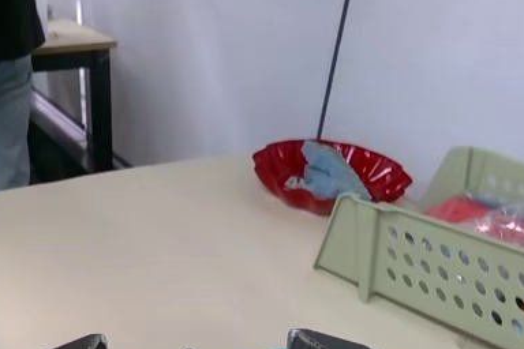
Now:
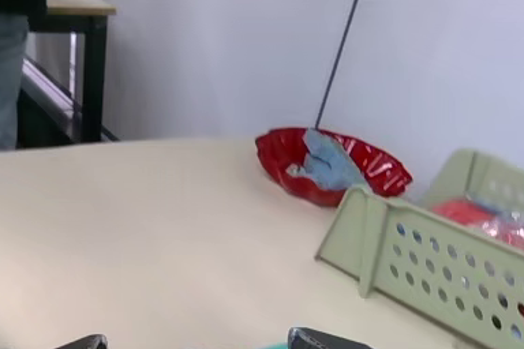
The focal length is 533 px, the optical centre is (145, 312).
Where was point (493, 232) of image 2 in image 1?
[484, 228]
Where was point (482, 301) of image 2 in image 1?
[480, 298]
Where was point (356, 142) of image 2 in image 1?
[355, 149]
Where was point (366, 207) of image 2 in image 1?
[356, 214]
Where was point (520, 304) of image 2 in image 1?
[518, 298]
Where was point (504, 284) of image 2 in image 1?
[499, 279]
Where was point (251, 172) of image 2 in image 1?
[252, 187]
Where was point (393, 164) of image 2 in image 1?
[393, 167]
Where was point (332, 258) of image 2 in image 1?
[330, 266]
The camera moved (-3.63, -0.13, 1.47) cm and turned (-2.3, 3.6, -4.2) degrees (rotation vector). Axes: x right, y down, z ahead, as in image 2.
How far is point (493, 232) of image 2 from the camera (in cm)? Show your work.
In image 1: (484, 228)
Lens distortion: too large to triangulate
Depth ~ 51.5 cm
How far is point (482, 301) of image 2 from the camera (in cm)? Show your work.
In image 1: (480, 298)
Lens distortion: too large to triangulate
Depth ~ 51.1 cm
